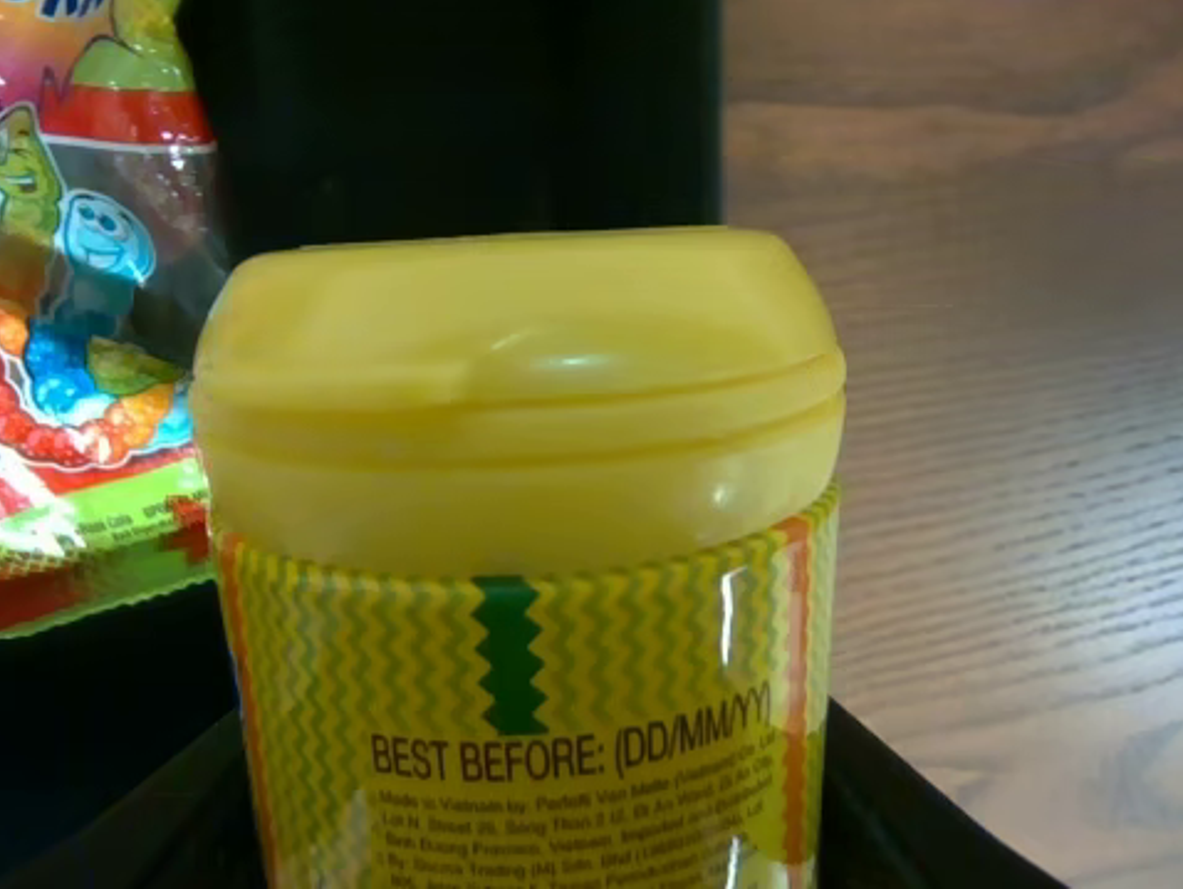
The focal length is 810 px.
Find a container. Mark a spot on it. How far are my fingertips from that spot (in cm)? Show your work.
Where the fingertips would meet: at (527, 729), depth ≈ 9.5 cm
Container: at (520, 417), depth ≈ 5.6 cm
Forward = object depth - fingertip depth = 5.6 - 9.5 = -3.9 cm
Right of the fingertips ≈ 0.0 cm
Down from the fingertips ≈ -3.6 cm
Straight-line distance = sqrt(forward^2 + right^2 + down^2) = sqrt((-3.9)^2 + 0.0^2 + (-3.6)^2) = 5.3 cm
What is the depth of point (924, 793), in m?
0.07
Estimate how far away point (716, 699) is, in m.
0.06
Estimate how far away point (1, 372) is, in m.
0.13
